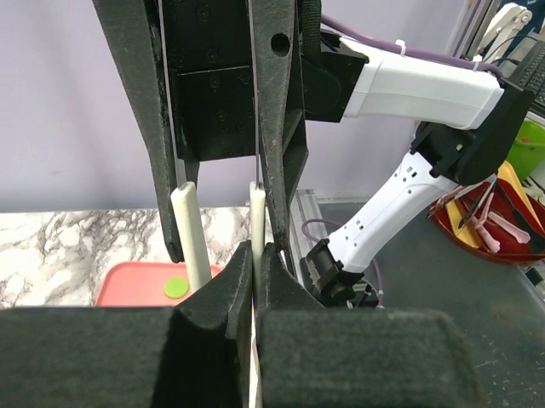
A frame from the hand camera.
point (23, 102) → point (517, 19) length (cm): 140
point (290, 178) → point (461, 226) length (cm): 72
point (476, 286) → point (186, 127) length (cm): 72
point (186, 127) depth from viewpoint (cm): 17
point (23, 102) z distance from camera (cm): 59
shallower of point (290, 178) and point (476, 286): point (290, 178)
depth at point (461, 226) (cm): 75
